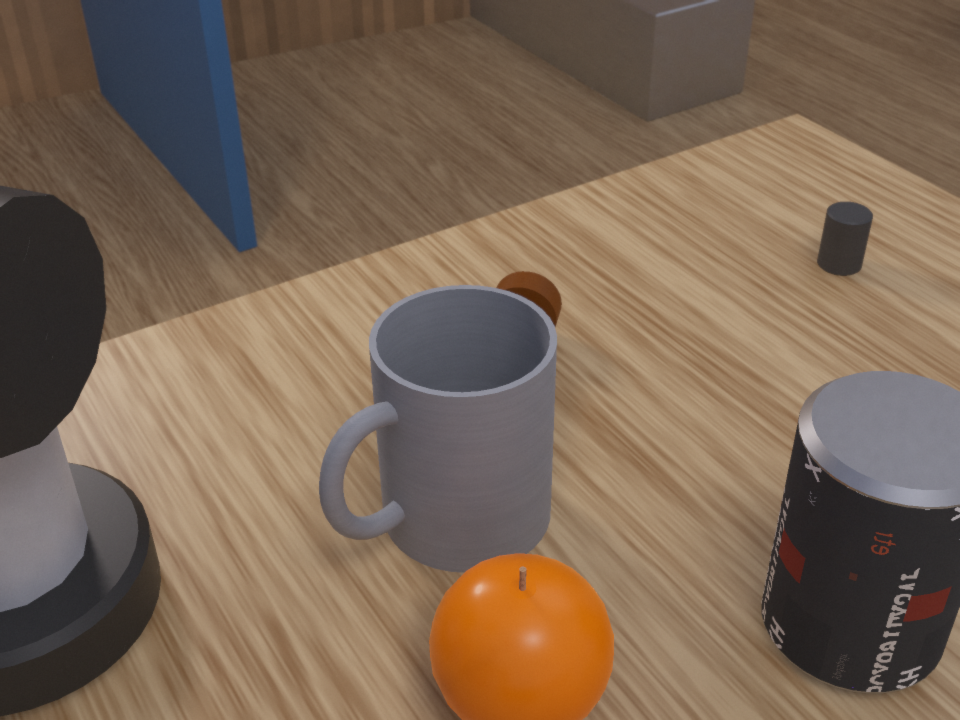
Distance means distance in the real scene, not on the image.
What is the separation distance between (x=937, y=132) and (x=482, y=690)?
232.8cm

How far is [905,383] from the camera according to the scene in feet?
1.459

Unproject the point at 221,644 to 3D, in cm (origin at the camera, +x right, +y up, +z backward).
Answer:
(-10.7, -11.8, -48.8)

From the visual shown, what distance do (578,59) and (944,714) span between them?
2331 millimetres

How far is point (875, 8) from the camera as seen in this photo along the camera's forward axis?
9.862ft

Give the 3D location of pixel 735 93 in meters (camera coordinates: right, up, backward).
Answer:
(0.566, 0.591, -2.601)

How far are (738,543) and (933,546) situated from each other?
5.05 inches

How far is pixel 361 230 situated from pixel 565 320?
1535mm

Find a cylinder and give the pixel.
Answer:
[844,238]

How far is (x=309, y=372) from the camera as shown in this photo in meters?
0.633

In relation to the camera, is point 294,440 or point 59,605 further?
point 294,440

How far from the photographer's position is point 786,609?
18.23 inches

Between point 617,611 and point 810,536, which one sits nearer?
point 810,536

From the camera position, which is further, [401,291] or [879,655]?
[401,291]

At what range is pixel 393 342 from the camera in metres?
0.513

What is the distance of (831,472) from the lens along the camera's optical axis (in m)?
0.412

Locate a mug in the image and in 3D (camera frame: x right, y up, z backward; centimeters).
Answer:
(455, 444), at (-1.0, -3.4, -47.2)

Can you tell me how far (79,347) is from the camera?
0.425 metres

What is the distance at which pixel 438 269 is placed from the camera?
71.2cm
